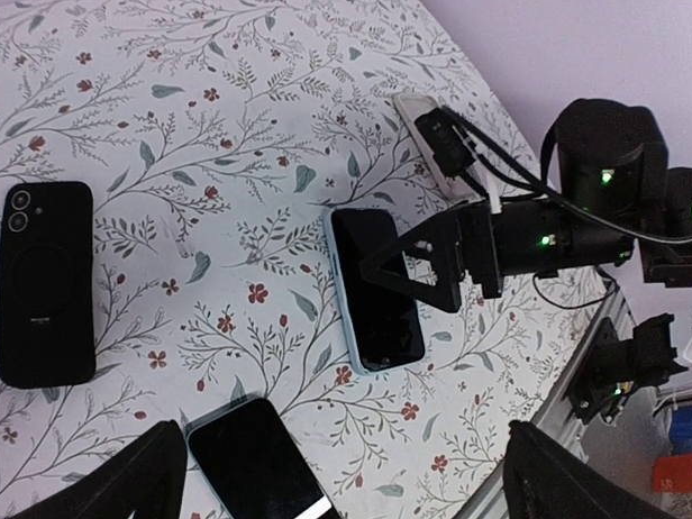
Operator: Give the depth of the spot at (588, 258) relative to the camera. (Unit: centimeters) Tell me briefly.
Robot: 23.8 cm.
Operator: Give the depth of the spot at (602, 224) relative to the camera. (Unit: centimeters) Tell me briefly.
Robot: 20.3 cm.
Operator: Give the depth of the spot at (363, 439) relative to the camera. (Unit: centimeters) Tell me briefly.
Robot: 29.3 cm.
Operator: Give the depth of the spot at (108, 217) relative to the camera. (Unit: centimeters) Tell me briefly.
Robot: 25.6 cm.
Operator: Give the depth of the spot at (173, 366) relative to the camera. (Unit: centimeters) Tell me briefly.
Robot: 24.7 cm.
Operator: Give the depth of the spot at (209, 433) relative to the camera. (Unit: centimeters) Tell me briefly.
Robot: 23.5 cm.
Operator: I'd like the distance from the camera to the spot at (585, 180). (Unit: centimeters) Tell me briefly.
Robot: That's 18.8 cm.
